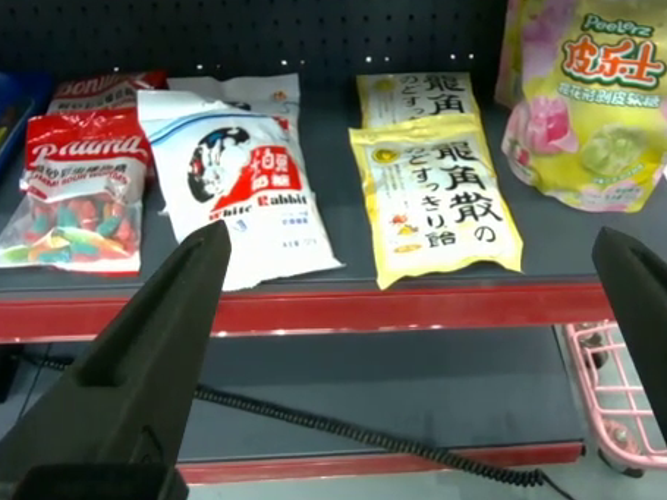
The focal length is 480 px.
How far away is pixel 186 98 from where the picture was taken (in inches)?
15.28

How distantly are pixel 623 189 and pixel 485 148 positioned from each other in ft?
0.376

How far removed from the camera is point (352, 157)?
1.395 feet

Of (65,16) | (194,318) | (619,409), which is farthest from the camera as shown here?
(619,409)

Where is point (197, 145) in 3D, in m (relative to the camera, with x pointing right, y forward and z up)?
(-0.099, 0.365, 0.076)

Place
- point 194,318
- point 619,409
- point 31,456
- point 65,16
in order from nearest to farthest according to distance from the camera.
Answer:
1. point 31,456
2. point 194,318
3. point 65,16
4. point 619,409

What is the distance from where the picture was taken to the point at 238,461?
0.577 m

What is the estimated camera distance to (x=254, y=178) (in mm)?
352

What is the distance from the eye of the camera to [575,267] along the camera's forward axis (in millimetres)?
346

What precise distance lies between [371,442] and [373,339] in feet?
0.459

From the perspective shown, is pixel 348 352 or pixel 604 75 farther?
pixel 348 352

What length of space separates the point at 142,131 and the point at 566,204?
35.4 cm

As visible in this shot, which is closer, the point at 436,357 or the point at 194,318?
the point at 194,318

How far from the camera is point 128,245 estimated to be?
36.9cm

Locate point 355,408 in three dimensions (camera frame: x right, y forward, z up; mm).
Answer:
(27, 601, -198)

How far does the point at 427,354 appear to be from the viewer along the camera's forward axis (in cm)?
63.7

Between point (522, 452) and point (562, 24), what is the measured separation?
47.0 cm

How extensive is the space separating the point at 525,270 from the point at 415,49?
0.249 m

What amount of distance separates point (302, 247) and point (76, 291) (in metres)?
0.162

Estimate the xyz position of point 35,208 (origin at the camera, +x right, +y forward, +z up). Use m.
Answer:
(-0.219, 0.379, 0.030)

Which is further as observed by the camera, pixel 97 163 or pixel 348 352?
pixel 348 352

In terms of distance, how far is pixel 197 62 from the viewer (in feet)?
1.591

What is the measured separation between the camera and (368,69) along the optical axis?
48.3 centimetres
